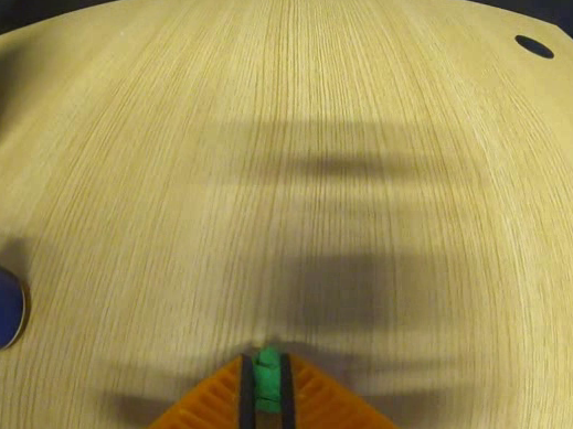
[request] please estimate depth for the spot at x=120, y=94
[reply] 250 mm.
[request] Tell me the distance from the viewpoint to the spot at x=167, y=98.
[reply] 243 mm.
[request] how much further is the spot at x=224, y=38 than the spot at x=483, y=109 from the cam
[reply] 55 mm.
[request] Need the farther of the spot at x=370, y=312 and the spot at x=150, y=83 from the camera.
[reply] The spot at x=150, y=83.
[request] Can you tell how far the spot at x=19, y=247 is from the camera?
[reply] 178 mm.
